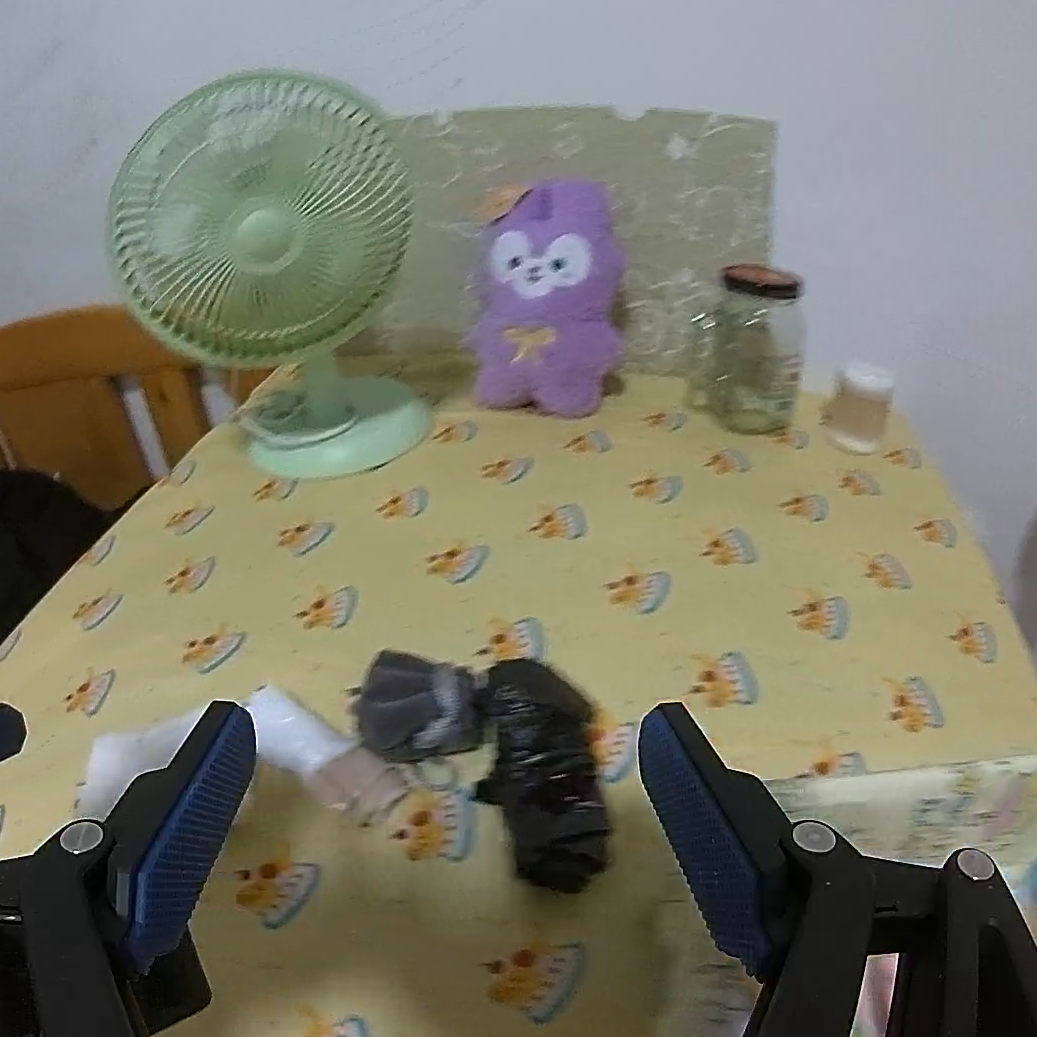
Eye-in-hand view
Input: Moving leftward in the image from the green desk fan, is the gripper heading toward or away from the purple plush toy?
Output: Away from
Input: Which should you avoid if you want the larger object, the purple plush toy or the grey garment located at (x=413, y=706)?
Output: The grey garment
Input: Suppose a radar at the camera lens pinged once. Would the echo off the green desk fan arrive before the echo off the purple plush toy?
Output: Yes
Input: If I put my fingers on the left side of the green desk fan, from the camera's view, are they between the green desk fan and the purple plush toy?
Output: No
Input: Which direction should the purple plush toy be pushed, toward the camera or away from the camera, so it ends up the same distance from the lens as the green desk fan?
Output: Toward the camera
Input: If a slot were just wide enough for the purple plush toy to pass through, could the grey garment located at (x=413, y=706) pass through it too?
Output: Yes
